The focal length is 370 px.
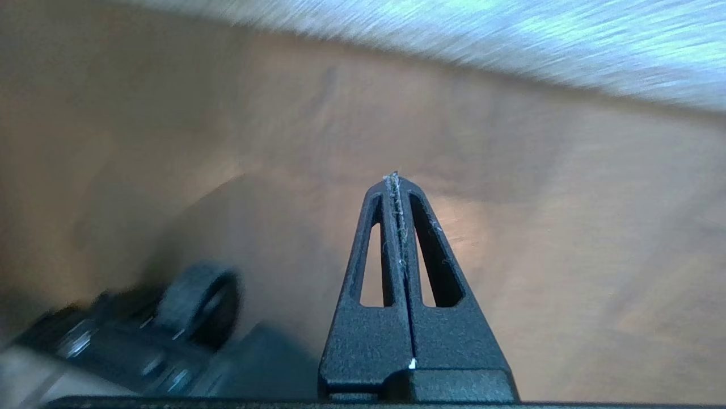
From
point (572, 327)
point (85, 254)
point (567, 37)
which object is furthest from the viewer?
point (85, 254)

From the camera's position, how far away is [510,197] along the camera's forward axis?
1.344ft

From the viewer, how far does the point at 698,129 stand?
333 millimetres

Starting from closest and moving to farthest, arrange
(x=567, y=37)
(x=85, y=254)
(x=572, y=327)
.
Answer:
(x=567, y=37)
(x=572, y=327)
(x=85, y=254)

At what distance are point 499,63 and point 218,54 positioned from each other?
12.50 inches

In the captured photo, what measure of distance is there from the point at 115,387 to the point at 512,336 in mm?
477

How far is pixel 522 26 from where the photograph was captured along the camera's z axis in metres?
0.338

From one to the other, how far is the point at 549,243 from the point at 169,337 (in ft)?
1.578

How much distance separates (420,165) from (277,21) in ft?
0.733

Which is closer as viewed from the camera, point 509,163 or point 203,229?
point 509,163

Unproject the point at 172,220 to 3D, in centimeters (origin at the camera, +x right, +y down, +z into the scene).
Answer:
(-30.7, 2.4, 58.0)

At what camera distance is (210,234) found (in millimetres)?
571

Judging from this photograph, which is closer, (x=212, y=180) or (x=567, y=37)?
(x=567, y=37)

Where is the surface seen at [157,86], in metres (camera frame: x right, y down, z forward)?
(-0.270, -0.156, 0.473)

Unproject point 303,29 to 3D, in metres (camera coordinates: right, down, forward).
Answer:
(-0.067, -0.190, 0.394)

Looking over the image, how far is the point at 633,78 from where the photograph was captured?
331mm

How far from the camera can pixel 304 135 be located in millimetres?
448

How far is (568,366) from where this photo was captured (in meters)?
0.484

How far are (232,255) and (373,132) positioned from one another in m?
0.316

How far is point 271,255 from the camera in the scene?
1.819 feet

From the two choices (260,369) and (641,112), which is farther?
(260,369)

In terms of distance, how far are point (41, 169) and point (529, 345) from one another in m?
0.813

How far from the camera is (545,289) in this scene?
44.5 cm
